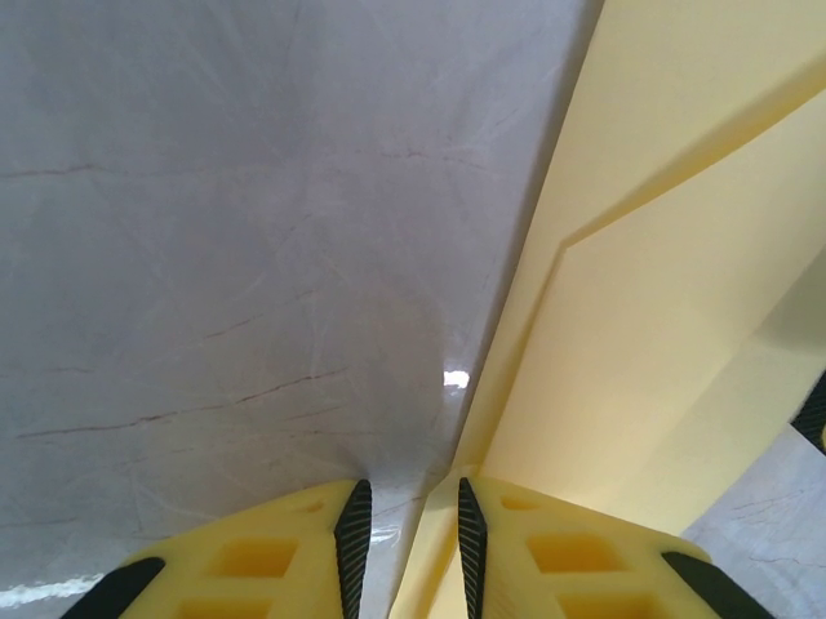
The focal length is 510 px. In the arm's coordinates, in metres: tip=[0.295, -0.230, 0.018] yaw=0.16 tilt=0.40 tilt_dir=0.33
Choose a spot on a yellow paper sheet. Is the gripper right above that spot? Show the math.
Yellow paper sheet: pixel (640, 351)
Spot straight below the gripper: (404, 493)
Gap right in the image ≈ 0.048 m
Gap up in the image ≈ 0.023 m
Image right, in the arm's axes = (cos(yaw), sin(yaw)) = (cos(0.16), sin(0.16)) = (0.987, 0.159)
Image up, in the arm's axes = (-sin(yaw), cos(yaw)) = (-0.159, 0.987)
Move = gap right × image right + gap up × image up = 0.048 × (0.987, 0.159) + 0.023 × (-0.159, 0.987) = (0.044, 0.030) m
Target = tip + move = (0.295, -0.230) + (0.044, 0.030) = (0.339, -0.200) m
Length of the move = √(0.044² + 0.030²) = 0.053 m
Lined up (within 0.02 m)? 0.053 ≥ 0.02, so no
